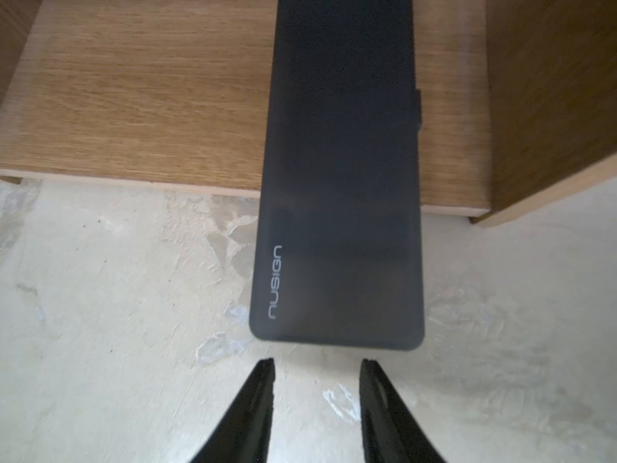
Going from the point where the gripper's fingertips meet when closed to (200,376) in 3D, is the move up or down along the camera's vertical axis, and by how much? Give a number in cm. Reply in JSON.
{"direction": "down", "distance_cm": 2.6}

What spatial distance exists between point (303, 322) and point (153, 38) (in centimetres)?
19.6

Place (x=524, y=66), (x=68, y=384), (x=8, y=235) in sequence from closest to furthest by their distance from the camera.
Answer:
(x=524, y=66), (x=68, y=384), (x=8, y=235)

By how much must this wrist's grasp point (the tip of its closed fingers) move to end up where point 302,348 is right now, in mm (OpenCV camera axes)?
(-7, 11, 50)

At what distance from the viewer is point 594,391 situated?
12.4 centimetres

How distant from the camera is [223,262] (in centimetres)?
16.2

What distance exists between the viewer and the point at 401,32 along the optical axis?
12.8 cm

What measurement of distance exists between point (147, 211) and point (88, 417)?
115mm

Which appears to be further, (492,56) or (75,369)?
(75,369)

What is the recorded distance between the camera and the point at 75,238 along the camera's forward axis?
178mm

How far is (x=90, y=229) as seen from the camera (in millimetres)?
178

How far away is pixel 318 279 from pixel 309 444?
3.46 inches

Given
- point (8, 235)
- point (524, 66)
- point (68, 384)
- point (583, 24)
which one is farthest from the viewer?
point (8, 235)

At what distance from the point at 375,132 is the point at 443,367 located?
0.385ft

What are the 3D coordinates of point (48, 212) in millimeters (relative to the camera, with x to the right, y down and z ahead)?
(-180, -12, 185)

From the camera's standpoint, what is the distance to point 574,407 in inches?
4.86

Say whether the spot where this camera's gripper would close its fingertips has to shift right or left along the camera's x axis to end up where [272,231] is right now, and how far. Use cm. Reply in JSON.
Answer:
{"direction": "left", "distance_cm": 2.0}

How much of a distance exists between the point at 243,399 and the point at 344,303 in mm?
50

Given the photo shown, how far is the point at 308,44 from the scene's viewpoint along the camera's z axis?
134 millimetres

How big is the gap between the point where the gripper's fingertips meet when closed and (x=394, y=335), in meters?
0.034

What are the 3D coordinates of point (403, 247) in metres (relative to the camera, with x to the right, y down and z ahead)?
(0.040, 0.006, 0.109)

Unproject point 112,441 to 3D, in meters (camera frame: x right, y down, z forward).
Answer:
(-0.109, 0.109, 0.148)

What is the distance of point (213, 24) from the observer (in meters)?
0.171

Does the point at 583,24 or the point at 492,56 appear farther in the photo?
the point at 492,56

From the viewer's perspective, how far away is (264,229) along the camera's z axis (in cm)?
11.8

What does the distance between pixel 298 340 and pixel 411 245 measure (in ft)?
0.198

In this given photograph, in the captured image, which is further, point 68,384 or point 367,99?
point 68,384
